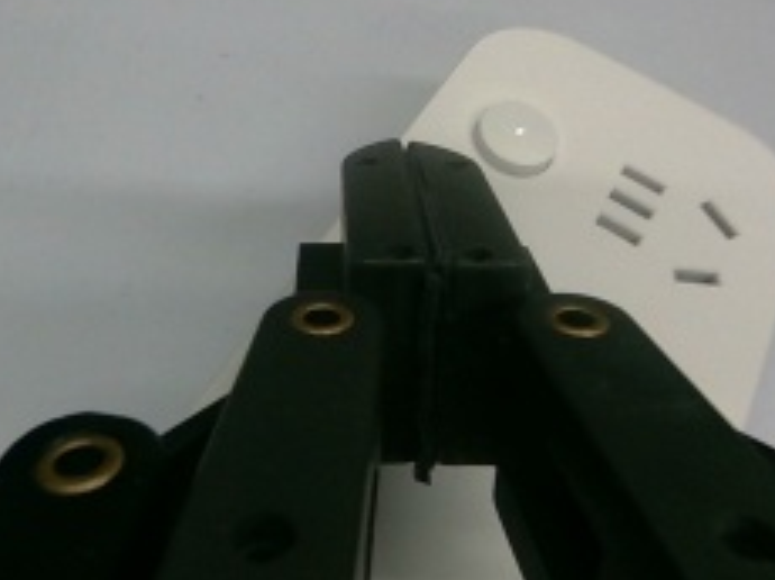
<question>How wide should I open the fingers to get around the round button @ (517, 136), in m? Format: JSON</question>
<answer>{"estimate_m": 0.015}</answer>
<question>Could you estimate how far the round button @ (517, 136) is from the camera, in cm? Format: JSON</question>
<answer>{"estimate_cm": 13.1}</answer>
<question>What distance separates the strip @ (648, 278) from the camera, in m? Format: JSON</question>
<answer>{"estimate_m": 0.122}</answer>
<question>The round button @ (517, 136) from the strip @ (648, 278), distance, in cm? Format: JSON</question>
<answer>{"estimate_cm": 3.3}</answer>
